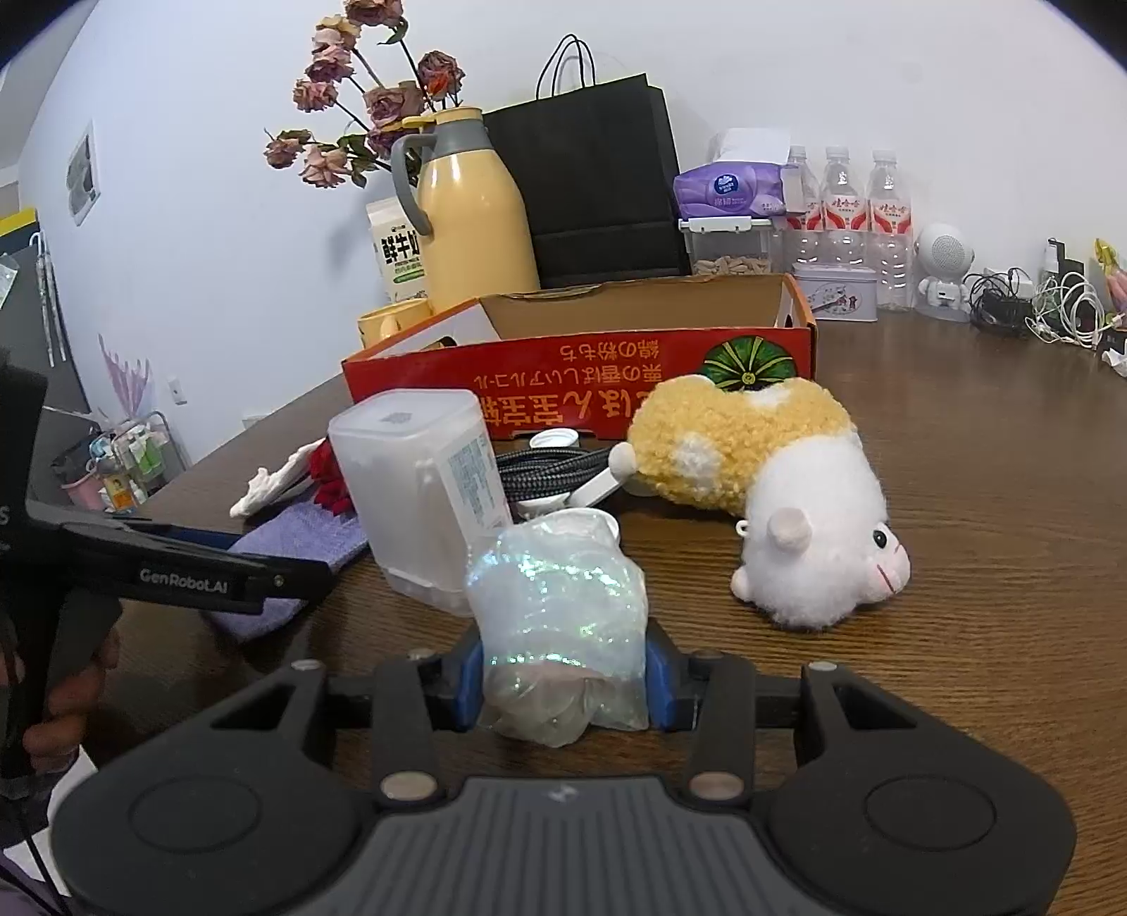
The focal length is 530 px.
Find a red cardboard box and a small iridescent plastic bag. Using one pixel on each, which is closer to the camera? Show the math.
Red cardboard box: pixel (577, 357), depth ≈ 29.8 cm
Small iridescent plastic bag: pixel (557, 599), depth ≈ 12.5 cm
Compare the depths: 12.5 < 29.8
Closer to the camera: small iridescent plastic bag
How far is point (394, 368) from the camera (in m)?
0.344
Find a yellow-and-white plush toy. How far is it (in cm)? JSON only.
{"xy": [776, 456], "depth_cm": 18.7}
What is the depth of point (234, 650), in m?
0.207
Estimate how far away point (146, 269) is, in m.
1.109
